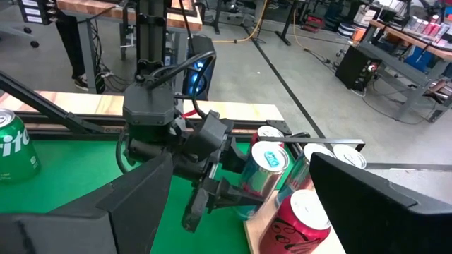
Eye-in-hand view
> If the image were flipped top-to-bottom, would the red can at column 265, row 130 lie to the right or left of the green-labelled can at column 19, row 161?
right
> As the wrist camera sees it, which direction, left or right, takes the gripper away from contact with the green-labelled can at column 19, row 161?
right
